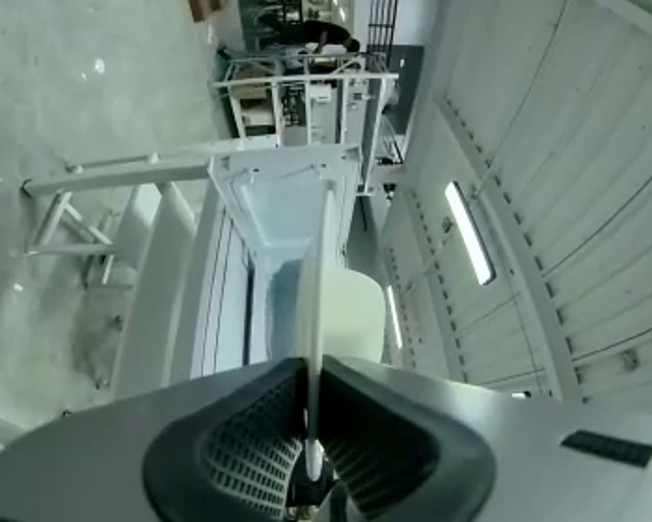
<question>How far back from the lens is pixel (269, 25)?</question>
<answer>I'd estimate 275.2 cm.</answer>
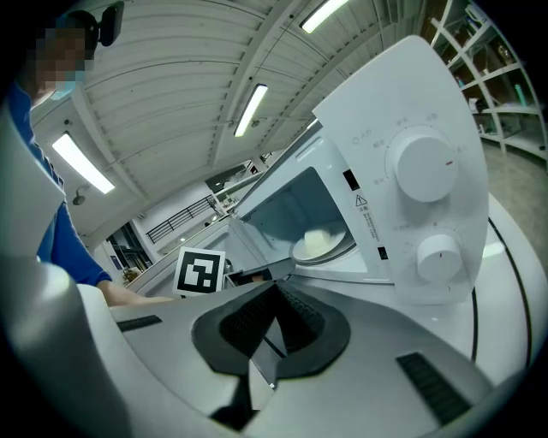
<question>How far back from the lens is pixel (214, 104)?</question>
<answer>I'd estimate 159.8 cm.</answer>
